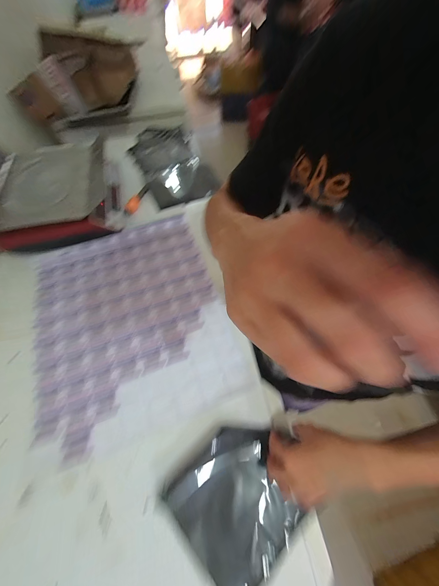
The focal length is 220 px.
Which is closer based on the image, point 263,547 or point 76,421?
point 263,547

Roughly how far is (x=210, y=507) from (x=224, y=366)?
0.23 m

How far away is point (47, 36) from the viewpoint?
3.101ft

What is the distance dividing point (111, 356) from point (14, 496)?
10.03 inches

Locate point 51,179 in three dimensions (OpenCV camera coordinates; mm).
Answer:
(-511, -345, 658)

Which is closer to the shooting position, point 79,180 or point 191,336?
point 191,336

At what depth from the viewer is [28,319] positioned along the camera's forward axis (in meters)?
0.53

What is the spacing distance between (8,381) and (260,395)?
54.9 cm

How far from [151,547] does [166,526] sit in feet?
0.10

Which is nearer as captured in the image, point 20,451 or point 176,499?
point 176,499

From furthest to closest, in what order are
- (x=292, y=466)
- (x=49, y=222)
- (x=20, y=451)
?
1. (x=49, y=222)
2. (x=20, y=451)
3. (x=292, y=466)

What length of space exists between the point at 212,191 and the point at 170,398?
651 millimetres

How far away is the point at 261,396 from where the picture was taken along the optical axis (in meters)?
0.44

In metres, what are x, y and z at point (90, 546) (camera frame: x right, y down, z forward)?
(-0.200, 0.394, 0.336)

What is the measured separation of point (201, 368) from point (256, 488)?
0.23 metres

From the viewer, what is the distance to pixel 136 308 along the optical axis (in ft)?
1.77

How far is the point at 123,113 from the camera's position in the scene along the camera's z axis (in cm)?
95.5

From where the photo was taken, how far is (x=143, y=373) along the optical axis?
467mm

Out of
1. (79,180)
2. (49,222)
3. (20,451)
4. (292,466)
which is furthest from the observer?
(79,180)

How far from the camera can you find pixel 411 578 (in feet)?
2.97

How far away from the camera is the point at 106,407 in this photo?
1.426 feet

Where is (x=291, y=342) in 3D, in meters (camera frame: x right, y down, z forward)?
(0.037, 0.025, 0.111)

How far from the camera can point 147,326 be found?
0.52 metres
